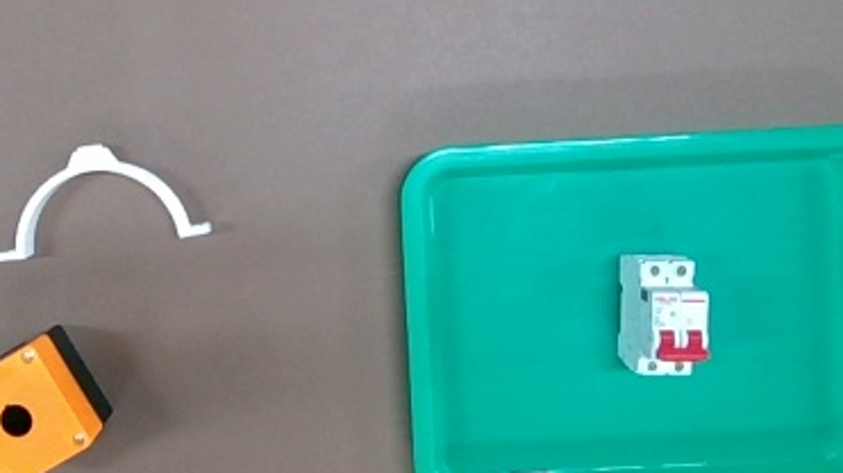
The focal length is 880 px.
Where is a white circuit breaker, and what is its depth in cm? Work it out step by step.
Position in the image: (662, 305)
Edges: (664, 255), (664, 374)
Size in the image = 374 - 255 = 119 px
Physical size ≈ 7.6 cm
Depth = focal length * physical size / size in the image = 880 * 7.6 / 119 = 56.2 cm
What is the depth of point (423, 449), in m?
0.61
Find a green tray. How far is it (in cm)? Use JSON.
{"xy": [785, 214], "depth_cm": 61.0}
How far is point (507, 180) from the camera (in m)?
0.62
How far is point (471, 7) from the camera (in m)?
0.61
